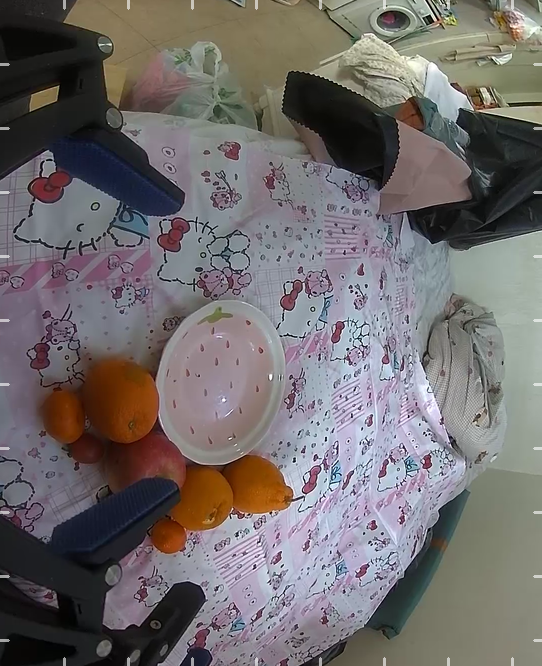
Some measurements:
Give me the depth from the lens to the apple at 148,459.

10 in

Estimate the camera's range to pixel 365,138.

17 in

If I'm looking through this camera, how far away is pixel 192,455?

13 in

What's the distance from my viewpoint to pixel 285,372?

18 in

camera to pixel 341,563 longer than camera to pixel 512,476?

no

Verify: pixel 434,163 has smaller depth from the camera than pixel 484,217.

yes

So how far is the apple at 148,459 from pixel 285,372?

10 in

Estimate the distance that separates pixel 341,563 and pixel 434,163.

37 in

